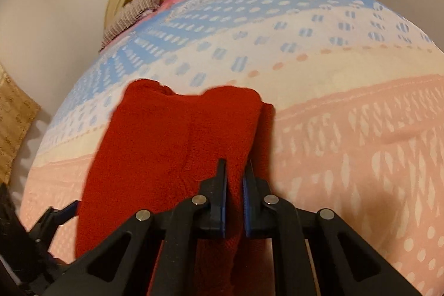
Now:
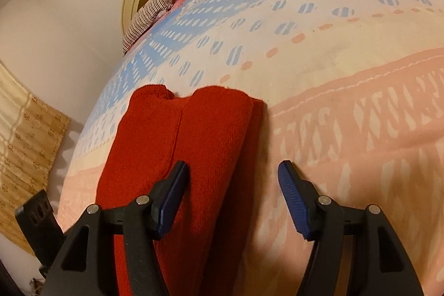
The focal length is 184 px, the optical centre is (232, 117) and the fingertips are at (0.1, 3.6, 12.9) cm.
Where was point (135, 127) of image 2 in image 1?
[133, 119]
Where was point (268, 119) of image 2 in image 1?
[278, 120]
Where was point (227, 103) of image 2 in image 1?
[246, 103]
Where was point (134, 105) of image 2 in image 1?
[130, 97]
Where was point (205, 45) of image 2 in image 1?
[206, 50]
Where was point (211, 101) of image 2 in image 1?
[229, 100]
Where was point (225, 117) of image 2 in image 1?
[247, 116]
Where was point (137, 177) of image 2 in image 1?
[142, 172]
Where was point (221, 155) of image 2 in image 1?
[244, 150]
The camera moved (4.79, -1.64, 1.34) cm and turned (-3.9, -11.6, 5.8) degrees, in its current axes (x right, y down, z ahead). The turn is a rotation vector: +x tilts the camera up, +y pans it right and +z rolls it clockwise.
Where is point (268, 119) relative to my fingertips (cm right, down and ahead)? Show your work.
Match in image 1: (278, 120)
Lens distortion: small
Without the rotation = (278, 120) rotated by (3.9, 11.6, -5.8) degrees = (320, 100)
Shift in x = 320 − 268 = 52 px
Pixels from centre = 320 − 232 = 88 px
Depth = (focal length × move right − pixels from centre × move ahead) / shift = (184 × 4.79 − 88 × 1.34) / 52 = (881.36 − 117.92) / 52 = 763.44 / 52 = 14.7 cm
Right of the camera = (x − centre x) × depth / focal length = (268 − 232) × 14.7 / 184 = 2.9 cm
Down from the camera = (y − centre y) × depth / focal length = (119 − 117) × 14.7 / 184 = 0.2 cm
From the fingertips = (right, down, depth) − fingertips = (2.9, 0.2, 14.7) − (0.1, 3.6, 12.9) = (2.8, -3.4, 1.8) cm
Between the fingers? no
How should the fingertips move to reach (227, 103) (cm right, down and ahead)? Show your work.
Match in image 1: (246, 103)
Lens distortion: small
Without the rotation = (246, 103) rotated by (3.9, 11.6, -5.8) degrees = (283, 86)
Shift in x = 283 − 227 = 56 px
Pixels from centre = 283 − 232 = 51 px
Depth = (focal length × move right − pixels from centre × move ahead) / shift = (184 × 4.79 − 51 × 1.34) / 56 = (881.36 − 68.34) / 56 = 813.02 / 56 = 14.5 cm
Right of the camera = (x − centre x) × depth / focal length = (227 − 232) × 14.5 / 184 = -0.4 cm
Down from the camera = (y − centre y) × depth / focal length = (103 − 117) × 14.5 / 184 = -1.1 cm
From the fingertips = (right, down, depth) − fingertips = (-0.4, -1.1, 14.5) − (0.1, 3.6, 12.9) = (-0.5, -4.7, 1.6) cm
Between the fingers? no
